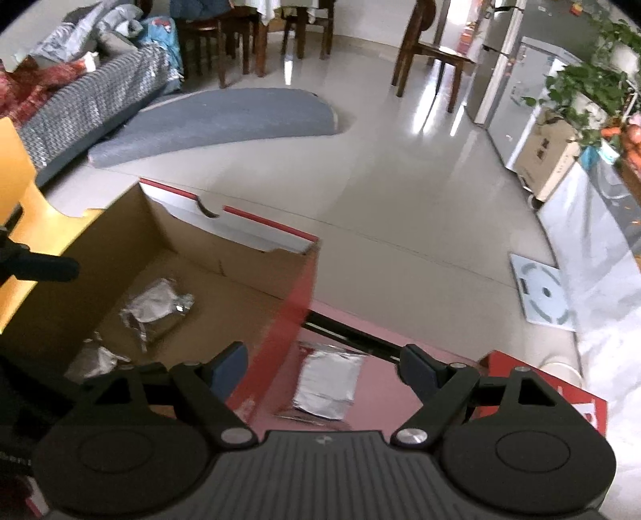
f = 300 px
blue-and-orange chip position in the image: Can't see any blue-and-orange chip
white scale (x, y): (545, 296)
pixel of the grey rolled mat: (224, 119)
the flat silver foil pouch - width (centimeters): 5.4
